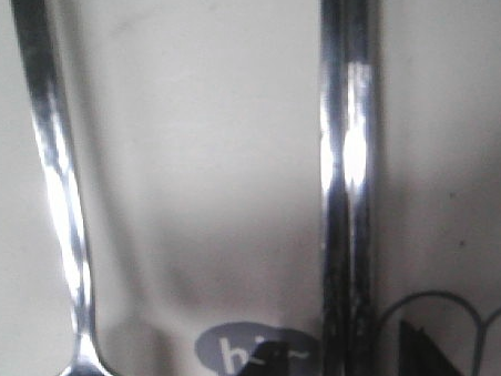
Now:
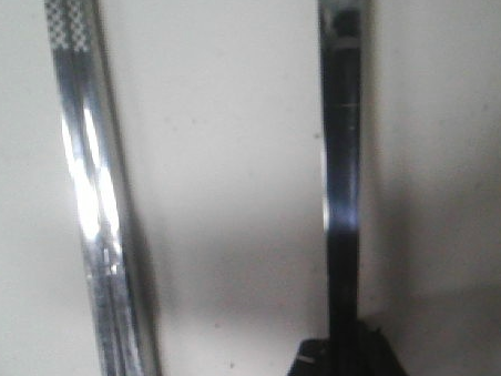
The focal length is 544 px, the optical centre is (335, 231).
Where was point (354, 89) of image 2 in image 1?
out of view
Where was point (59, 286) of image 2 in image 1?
[273, 149]
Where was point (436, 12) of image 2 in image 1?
out of view
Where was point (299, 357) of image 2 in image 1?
on the gripper
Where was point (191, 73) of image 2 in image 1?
out of view
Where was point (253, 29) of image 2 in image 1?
out of view
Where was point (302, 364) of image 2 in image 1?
on the gripper
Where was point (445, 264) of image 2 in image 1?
out of view
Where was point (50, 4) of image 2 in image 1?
out of view
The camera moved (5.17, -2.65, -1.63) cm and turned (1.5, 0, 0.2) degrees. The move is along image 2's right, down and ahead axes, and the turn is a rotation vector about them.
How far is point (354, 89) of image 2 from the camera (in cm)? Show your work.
Match in image 1: out of view, so can't triangulate
Depth ≈ 10.6 cm
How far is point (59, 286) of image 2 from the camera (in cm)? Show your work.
Match in image 1: (273, 149)
Lens distortion: small
Without the rotation = (273, 149) rotated by (-1.5, 0, -0.2) degrees = (273, 164)
Shift in x = 273 - 59 = 214 px
Pixels from centre = 273 - 335 = -62 px
Depth = (focal length · move right - pixels from centre · move ahead) / shift = (544 · 5.17 - (-62) · (-1.63)) / 214 = (2812.48 - 101.06) / 214 = 2711.42 / 214 = 12.7 cm
